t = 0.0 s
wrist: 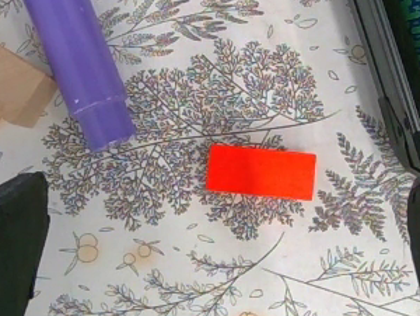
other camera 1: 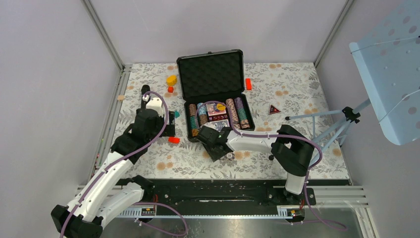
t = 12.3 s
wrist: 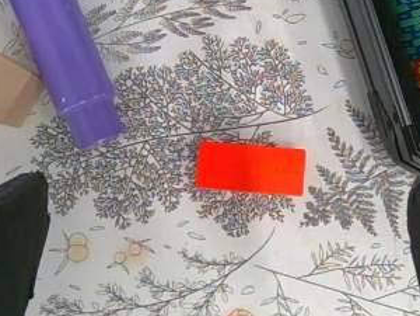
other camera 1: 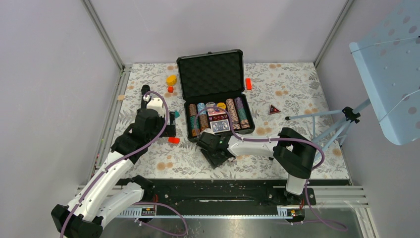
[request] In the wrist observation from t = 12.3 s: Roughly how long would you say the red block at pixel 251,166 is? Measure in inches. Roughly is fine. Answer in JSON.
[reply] {"estimate_in": 2}
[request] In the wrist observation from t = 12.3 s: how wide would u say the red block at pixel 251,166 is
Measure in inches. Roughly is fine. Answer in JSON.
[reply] {"estimate_in": 1}
